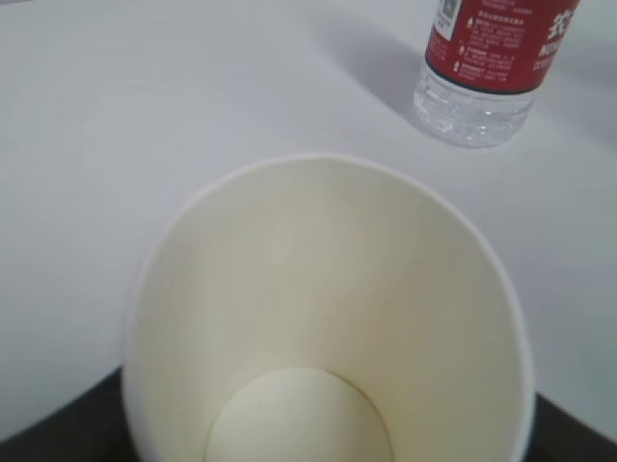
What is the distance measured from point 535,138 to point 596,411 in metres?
0.150

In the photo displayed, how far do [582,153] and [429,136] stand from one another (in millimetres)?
79

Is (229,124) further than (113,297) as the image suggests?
Yes

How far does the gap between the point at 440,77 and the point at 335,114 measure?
0.057 m

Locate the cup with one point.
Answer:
(328, 318)

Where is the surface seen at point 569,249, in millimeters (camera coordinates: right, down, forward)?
(107, 14, 197)

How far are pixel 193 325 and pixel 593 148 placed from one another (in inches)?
9.33

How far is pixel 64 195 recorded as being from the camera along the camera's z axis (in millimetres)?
198

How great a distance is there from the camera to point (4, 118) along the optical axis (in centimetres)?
23.4

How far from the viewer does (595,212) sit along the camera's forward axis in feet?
0.704

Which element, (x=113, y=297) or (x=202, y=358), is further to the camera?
(x=113, y=297)

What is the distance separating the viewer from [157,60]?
0.943ft

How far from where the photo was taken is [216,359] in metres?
0.111

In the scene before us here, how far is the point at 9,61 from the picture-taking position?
27.6 centimetres

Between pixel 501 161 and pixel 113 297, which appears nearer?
pixel 113 297

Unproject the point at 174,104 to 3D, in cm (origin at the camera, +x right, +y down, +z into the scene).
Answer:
(-7.1, -5.9, 25.4)

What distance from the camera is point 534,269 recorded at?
0.188 meters

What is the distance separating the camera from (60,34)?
0.305m
